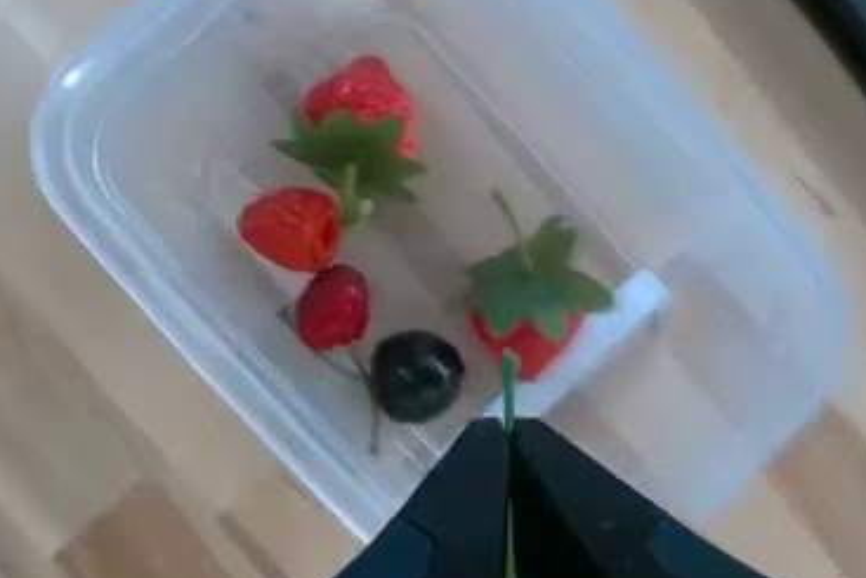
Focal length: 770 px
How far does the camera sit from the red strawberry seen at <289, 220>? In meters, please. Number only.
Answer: 0.212
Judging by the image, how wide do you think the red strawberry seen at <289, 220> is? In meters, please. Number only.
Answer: 0.029
